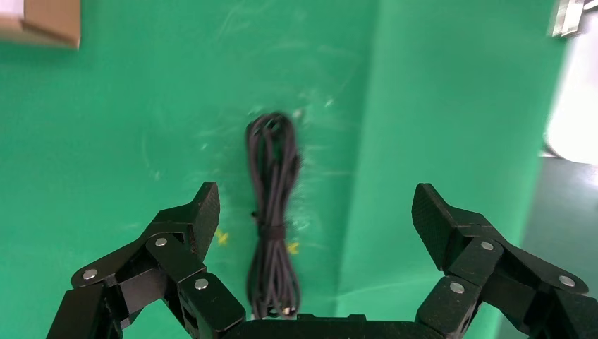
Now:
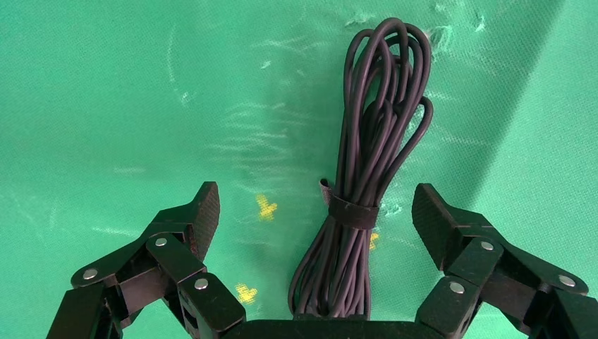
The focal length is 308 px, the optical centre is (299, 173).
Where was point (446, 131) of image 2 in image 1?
[324, 168]
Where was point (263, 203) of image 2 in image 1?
[219, 234]
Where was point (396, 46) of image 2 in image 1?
[276, 125]
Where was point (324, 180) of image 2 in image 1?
[253, 213]
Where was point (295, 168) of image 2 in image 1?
[235, 207]
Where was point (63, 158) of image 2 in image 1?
[85, 225]
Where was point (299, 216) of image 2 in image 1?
[243, 239]
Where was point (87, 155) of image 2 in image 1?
[101, 220]
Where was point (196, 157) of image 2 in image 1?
hidden
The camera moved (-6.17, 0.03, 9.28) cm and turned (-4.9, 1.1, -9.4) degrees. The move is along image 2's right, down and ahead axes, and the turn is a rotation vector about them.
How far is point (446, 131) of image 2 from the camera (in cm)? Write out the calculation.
Same point in image 1: (324, 168)
Lens distortion: small
Corrected for the turn = (324, 168) rotated by (4.9, -1.1, 9.4) degrees = (321, 145)
Disparity in x = 321 - 446 = -125 px
Pixels from centre = 321 - 299 = 22 px
Depth = (focal length * move right - pixels from centre * move ahead) / disparity = (308 * (-6.17) - 22 * 9.28) / (-125) = (-1900.36 - 204.16) / (-125) = -2104.52 / (-125) = 16.8 cm
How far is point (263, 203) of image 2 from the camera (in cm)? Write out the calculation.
Same point in image 1: (219, 234)
Lens distortion: small
Corrected for the turn = (219, 234) rotated by (4.9, -1.1, 9.4) degrees = (207, 193)
Disparity in x = 207 - 263 = -56 px
Pixels from centre = 207 - 299 = -92 px
Depth = (focal length * move right - pixels from centre * move ahead) / disparity = (308 * (-6.17) - (-92) * 9.28) / (-56) = (-1900.36 - (-853.76)) / (-56) = -1046.6 / (-56) = 18.7 cm
